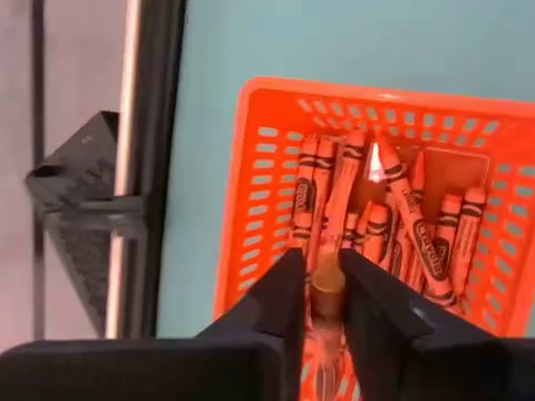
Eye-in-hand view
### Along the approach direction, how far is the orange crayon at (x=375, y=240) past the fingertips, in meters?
~0.046 m.

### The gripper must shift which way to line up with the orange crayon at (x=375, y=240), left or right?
Right.

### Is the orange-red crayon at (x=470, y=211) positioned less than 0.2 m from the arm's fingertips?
Yes.

